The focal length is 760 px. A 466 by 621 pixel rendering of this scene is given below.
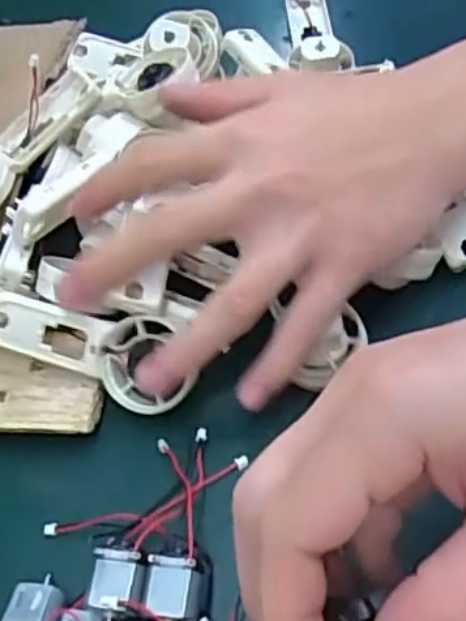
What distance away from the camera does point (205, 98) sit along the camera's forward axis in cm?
34.6

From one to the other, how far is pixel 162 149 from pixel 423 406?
0.570ft

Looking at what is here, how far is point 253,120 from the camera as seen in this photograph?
1.023 ft

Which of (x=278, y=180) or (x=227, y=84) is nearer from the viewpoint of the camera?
(x=278, y=180)

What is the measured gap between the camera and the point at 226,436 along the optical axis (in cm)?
31.7

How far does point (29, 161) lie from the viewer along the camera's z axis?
1.214 ft

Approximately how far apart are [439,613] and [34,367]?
0.694 feet

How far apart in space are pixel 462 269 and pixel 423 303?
0.98 inches

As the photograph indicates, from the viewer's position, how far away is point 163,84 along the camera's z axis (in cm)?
35.0

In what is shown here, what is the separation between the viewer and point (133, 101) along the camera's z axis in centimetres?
36.6

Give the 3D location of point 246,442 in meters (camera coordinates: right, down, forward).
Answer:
(0.006, 0.054, 0.316)

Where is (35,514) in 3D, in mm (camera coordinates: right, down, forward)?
(-79, 82, 314)

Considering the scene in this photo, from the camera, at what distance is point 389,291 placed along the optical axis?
343mm

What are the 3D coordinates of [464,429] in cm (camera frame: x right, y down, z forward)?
(5.6, 2.9, 18.2)

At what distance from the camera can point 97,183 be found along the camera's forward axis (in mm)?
324

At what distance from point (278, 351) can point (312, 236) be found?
48mm

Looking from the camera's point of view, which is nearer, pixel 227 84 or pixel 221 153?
pixel 221 153

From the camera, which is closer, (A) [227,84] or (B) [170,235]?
(B) [170,235]

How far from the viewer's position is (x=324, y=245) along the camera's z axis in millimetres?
296

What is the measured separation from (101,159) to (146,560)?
182 millimetres

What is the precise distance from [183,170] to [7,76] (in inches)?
8.04
